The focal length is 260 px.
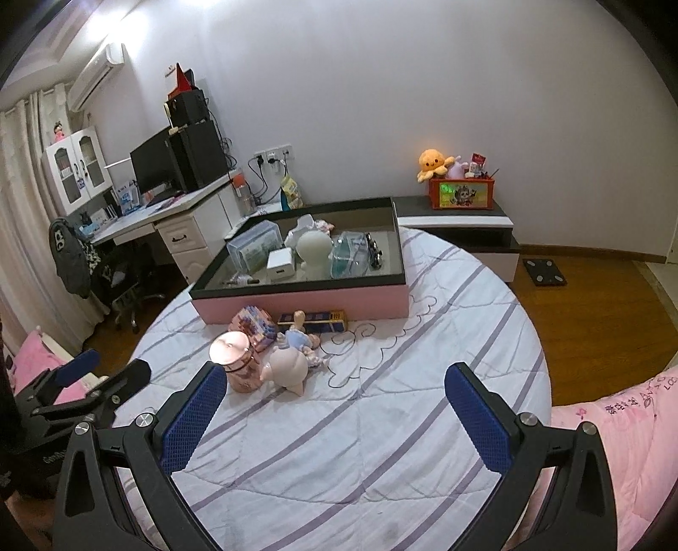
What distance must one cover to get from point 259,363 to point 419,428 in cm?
16.4

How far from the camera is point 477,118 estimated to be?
0.995m

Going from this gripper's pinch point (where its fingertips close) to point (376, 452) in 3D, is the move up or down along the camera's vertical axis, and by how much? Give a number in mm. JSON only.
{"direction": "down", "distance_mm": 93}

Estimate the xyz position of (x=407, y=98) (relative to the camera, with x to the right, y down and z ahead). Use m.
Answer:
(0.371, -0.978, 1.029)

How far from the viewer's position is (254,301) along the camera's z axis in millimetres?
303

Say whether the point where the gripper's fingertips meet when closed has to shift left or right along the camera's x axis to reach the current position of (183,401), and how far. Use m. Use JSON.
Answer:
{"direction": "left", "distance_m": 0.054}

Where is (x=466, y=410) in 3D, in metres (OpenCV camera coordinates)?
(0.052, 0.047, 0.085)

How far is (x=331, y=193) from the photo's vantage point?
1.461 meters

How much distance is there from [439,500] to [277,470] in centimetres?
13.2

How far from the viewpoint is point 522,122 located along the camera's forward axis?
915 millimetres

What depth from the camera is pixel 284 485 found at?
16.7 centimetres

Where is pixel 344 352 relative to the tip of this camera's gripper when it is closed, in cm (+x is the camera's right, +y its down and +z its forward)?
(1.0, 2.8, 14.1)

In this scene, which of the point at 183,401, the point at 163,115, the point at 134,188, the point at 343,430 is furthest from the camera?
the point at 134,188

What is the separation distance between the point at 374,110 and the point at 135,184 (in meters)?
1.925

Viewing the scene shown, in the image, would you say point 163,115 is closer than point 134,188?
Yes

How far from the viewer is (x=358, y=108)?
111.7cm

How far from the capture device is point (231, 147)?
1353 millimetres

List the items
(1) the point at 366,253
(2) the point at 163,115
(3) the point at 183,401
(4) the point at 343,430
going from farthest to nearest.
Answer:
(2) the point at 163,115 > (1) the point at 366,253 > (4) the point at 343,430 > (3) the point at 183,401

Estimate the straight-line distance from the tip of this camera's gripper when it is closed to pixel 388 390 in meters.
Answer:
0.119

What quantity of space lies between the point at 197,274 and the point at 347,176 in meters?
1.018

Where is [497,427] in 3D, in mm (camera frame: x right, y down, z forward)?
(51, 43, 62)

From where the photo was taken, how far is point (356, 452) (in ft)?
0.597

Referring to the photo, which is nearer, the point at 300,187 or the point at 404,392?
the point at 404,392

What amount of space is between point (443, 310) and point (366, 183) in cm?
126.9

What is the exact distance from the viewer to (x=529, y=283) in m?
1.188

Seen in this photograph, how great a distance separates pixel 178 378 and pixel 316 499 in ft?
0.732

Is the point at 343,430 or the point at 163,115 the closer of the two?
the point at 343,430
